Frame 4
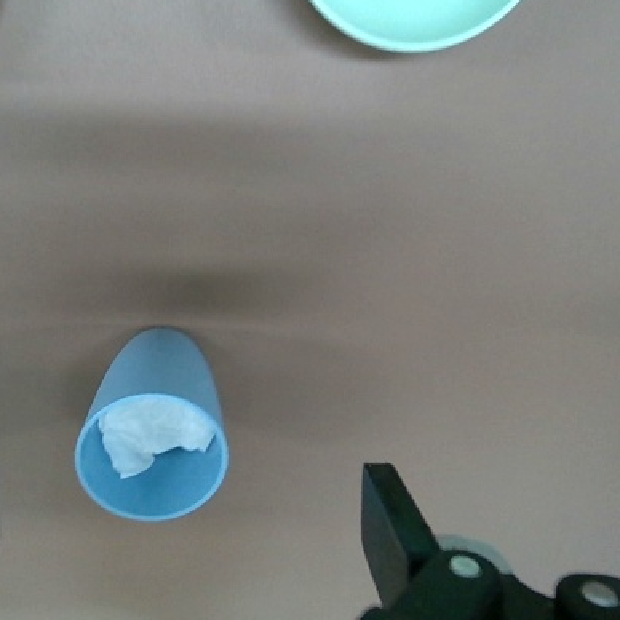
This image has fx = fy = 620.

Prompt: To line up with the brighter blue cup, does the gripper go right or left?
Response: Left

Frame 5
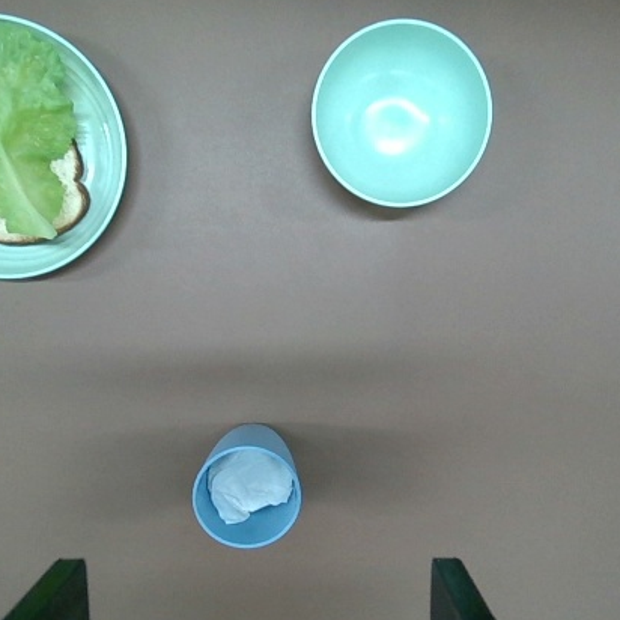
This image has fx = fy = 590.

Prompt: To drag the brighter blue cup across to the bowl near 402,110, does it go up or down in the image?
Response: Up

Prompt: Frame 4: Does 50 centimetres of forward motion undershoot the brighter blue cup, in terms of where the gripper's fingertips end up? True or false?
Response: False

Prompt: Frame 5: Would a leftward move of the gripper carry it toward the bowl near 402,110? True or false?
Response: False

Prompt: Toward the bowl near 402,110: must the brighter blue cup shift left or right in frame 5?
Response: Right

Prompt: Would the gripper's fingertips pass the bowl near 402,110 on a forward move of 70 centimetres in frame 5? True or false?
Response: True

